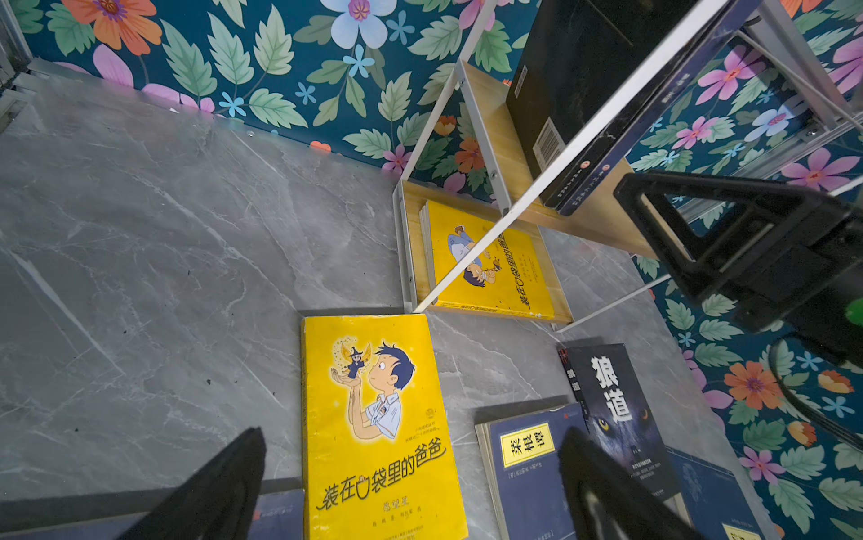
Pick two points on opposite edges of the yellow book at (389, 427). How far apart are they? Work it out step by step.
Actual span: about 14.6 cm
Edges: (303, 429), (447, 427)
Span in pixels = sqrt((447 - 303)^2 + (429 - 427)^2) = 144 px
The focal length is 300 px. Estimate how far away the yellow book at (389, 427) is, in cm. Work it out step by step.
Depth = focal length * actual span / span in pixels = 300 * 14.6 / 144 = 30.4 cm
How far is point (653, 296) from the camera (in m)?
0.802
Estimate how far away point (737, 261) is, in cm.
16.4
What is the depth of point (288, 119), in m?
0.449
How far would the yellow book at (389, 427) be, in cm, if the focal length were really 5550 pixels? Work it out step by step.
Depth = focal length * actual span / span in pixels = 5550 * 14.6 / 144 = 562.7 cm
